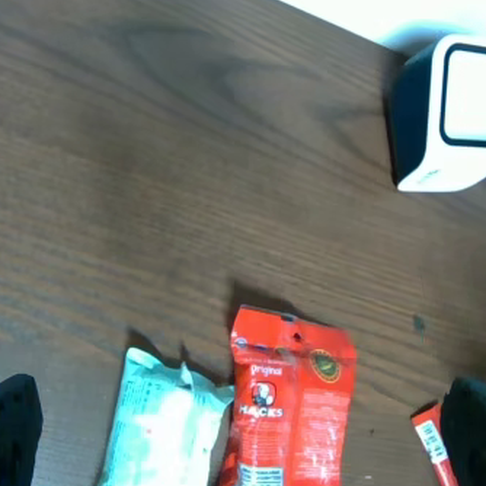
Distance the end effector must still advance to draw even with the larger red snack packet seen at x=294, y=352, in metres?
0.208 metres
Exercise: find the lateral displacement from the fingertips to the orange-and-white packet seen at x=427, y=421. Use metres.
right by 0.165 metres
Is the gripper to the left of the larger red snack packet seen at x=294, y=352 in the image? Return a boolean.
true
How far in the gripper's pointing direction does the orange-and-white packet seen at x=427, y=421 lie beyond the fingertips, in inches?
8.9 inches
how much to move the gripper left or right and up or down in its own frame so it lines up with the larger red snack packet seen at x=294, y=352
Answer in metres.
right by 0.043 metres; down by 0.163 metres
